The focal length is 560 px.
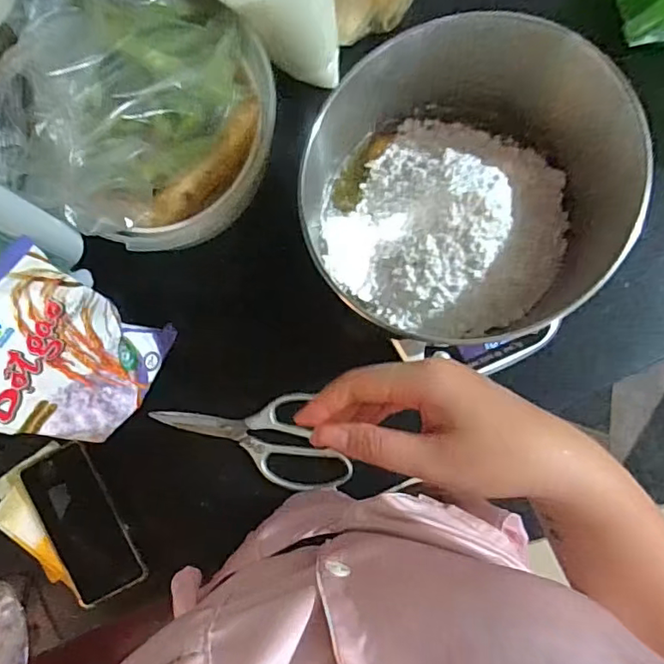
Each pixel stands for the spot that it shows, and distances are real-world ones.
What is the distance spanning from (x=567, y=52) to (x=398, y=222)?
148mm

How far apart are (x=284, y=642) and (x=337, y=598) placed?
0.034 m

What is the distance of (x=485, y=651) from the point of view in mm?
207

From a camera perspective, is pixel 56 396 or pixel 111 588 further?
pixel 111 588

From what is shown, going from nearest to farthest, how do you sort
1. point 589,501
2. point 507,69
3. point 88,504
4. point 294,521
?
point 589,501
point 294,521
point 507,69
point 88,504

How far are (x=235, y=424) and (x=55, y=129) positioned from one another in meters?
0.298

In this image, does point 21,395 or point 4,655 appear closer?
point 21,395

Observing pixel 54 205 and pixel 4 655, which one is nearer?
pixel 54 205

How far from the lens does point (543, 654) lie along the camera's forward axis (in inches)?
7.96

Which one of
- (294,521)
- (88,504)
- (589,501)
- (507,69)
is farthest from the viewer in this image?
(88,504)

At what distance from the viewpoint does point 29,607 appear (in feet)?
1.758

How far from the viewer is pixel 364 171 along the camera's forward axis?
1.726 feet

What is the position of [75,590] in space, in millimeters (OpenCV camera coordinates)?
(-263, 266, 509)

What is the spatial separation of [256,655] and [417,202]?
370 millimetres

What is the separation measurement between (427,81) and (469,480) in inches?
13.64

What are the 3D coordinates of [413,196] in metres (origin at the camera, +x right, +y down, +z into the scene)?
(0.059, -0.103, 0.489)

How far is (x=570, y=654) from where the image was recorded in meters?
0.204

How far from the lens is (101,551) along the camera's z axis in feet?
1.702

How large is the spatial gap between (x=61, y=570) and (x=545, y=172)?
1.900ft

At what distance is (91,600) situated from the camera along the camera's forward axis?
1.670 feet

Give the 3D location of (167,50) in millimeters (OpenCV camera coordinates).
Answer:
(-140, -227, 482)

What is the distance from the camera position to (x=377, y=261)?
1.642ft

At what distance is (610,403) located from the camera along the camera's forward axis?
134.6cm
